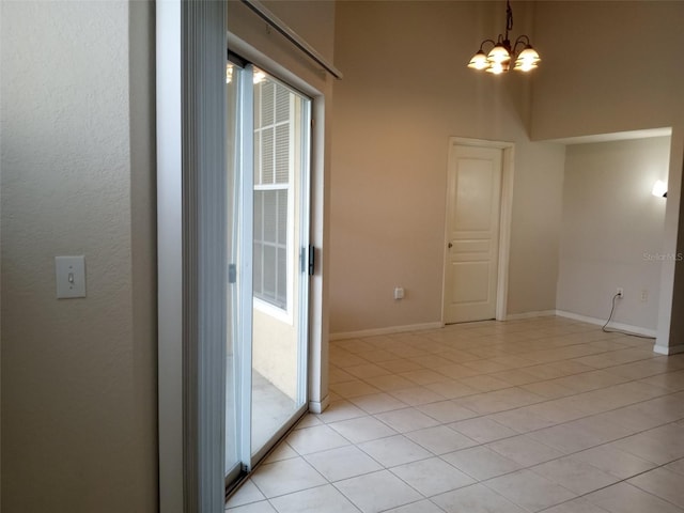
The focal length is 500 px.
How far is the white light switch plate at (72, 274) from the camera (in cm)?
139.6
